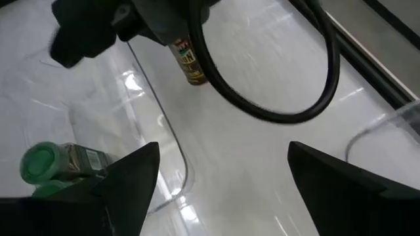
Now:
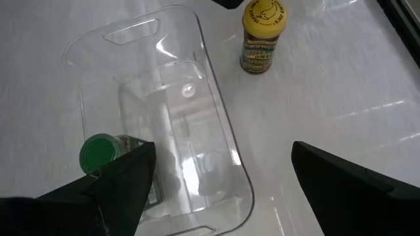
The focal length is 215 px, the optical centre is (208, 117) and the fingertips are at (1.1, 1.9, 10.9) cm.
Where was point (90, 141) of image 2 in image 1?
[33, 149]
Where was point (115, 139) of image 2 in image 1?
[59, 147]
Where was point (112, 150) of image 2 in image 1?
[52, 157]
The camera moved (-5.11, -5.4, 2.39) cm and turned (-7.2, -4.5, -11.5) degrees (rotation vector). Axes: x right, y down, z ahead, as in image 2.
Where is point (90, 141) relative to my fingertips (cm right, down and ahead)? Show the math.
In image 1: (33, 149)
Lens distortion: small
Without the rotation = (33, 149) rotated by (7.2, 4.5, 11.5) degrees = (59, 89)
Parallax in y = 89 - 141 = -52 px
Pixels from centre = 89 - 117 = -28 px
Depth = (focal length * move down - pixels from centre * move ahead) / parallax = (215 * (-5.4) - (-28) * 2.39) / (-52) = (-1161 - (-66.92)) / (-52) = -1094.08 / (-52) = 21.0 cm
Right of the camera ~ -11.7 cm
Down from the camera ~ 2.3 cm
Offset = (right, down, depth) - fingertips = (-11.7, 2.3, 21.0) - (1.1, 1.9, 10.9) = (-12.8, 0.4, 10.1) cm
Would closing now pinch that exact spot? no
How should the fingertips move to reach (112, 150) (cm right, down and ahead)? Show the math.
In image 1: (52, 157)
Lens distortion: small
Without the rotation = (52, 157) rotated by (7.2, 4.5, 11.5) degrees = (75, 100)
Parallax in y = 100 - 150 = -50 px
Pixels from centre = 100 - 117 = -17 px
Depth = (focal length * move down - pixels from centre * move ahead) / parallax = (215 * (-5.4) - (-17) * 2.39) / (-50) = (-1161 - (-40.63)) / (-50) = -1120.37 / (-50) = 22.4 cm
Right of the camera = (x - centre x) * depth / focal length = (112 - 208) * 22.4 / 215 = -10.0 cm
Down from the camera = (y - centre y) * depth / focal length = (150 - 117) * 22.4 / 215 = 3.4 cm
Offset = (right, down, depth) - fingertips = (-10.0, 3.4, 22.4) - (1.1, 1.9, 10.9) = (-11.1, 1.5, 11.5) cm
Would closing now pinch that exact spot? no
